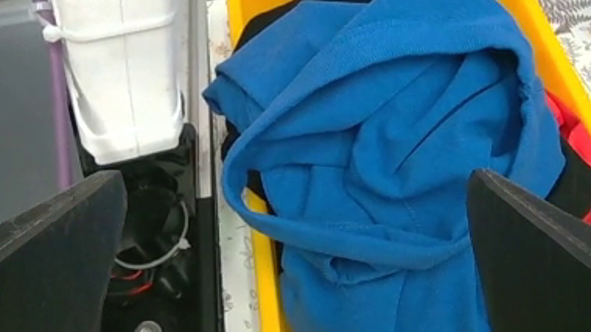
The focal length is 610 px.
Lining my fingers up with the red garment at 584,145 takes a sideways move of 19 centimetres to the right.
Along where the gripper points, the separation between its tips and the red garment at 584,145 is 15 centimetres.
